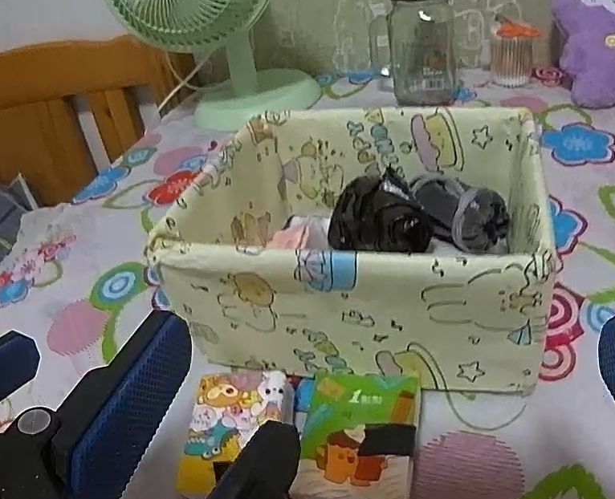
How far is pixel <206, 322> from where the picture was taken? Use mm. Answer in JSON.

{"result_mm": 264}

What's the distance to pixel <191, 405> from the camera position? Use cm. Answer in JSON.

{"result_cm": 28.5}

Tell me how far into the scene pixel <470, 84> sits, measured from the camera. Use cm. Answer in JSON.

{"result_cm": 58.5}

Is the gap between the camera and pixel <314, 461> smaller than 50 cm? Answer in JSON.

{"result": true}

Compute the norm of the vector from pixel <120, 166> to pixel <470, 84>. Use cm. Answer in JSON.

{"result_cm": 45.4}

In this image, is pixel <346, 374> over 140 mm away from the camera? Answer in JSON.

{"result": true}

